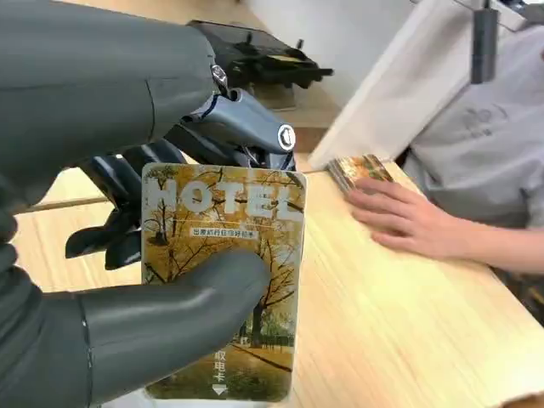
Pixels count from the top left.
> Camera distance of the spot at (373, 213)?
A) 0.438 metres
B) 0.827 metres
A
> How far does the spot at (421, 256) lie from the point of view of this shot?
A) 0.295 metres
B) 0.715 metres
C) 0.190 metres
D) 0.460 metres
D
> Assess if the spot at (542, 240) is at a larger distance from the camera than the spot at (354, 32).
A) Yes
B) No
B
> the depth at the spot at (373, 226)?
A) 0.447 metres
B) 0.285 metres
A
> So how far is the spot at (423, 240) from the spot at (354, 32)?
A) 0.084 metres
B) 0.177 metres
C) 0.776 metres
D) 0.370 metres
D
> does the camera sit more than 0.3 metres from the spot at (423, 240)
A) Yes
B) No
A
